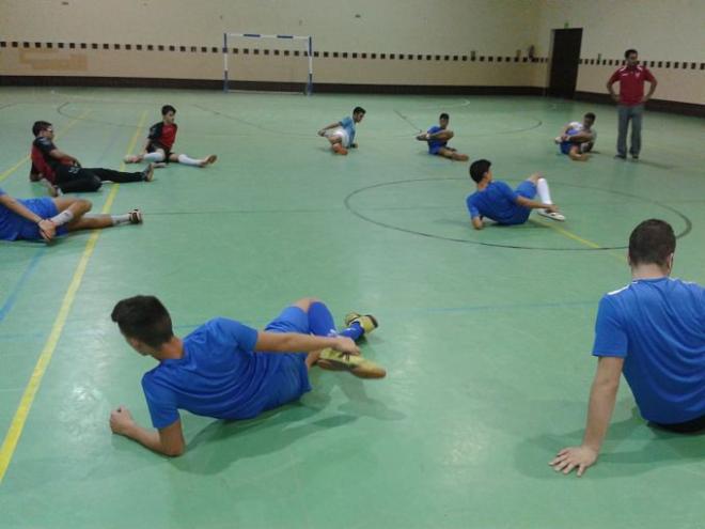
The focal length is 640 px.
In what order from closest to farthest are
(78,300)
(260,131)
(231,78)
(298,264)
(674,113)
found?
(78,300) → (298,264) → (260,131) → (674,113) → (231,78)

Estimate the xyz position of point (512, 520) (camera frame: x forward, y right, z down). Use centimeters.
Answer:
(264, 65, 105)

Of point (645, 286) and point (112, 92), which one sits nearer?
point (645, 286)

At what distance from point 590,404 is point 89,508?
2212 millimetres

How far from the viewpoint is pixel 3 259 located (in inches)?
223

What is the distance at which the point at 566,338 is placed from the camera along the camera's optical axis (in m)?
4.36

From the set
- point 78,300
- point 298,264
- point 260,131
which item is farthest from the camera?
point 260,131

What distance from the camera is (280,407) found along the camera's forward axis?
3504 millimetres

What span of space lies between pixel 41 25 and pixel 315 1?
984 cm

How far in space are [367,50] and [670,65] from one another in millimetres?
10912

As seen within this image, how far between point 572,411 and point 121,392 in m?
2.48

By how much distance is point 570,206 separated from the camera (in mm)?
8180

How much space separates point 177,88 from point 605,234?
20967 mm

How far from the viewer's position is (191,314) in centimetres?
460

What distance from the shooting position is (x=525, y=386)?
373 cm

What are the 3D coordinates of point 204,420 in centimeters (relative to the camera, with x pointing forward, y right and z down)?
(339, -78, 82)

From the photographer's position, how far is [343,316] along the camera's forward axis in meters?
4.62

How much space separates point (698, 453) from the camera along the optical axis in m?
3.11

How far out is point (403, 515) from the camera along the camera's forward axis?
2660mm

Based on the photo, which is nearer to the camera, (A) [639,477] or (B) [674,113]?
(A) [639,477]

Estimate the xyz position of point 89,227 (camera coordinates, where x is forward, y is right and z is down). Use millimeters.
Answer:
(6551, -2679, -380)

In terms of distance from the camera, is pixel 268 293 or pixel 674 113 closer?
pixel 268 293

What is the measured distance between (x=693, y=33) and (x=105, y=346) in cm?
2056
